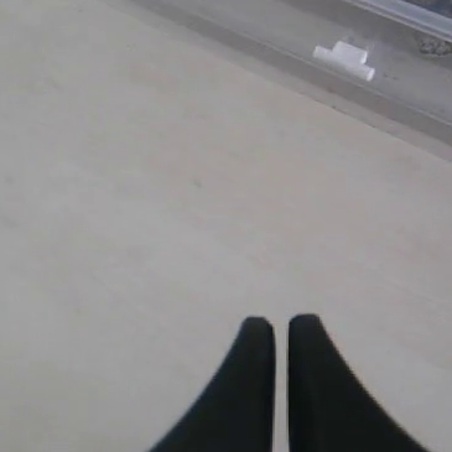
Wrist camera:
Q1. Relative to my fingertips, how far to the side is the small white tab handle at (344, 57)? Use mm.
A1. My estimate is 30 millimetres right.

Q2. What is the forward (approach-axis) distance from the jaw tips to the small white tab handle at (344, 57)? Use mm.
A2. 180 millimetres from the fingertips.

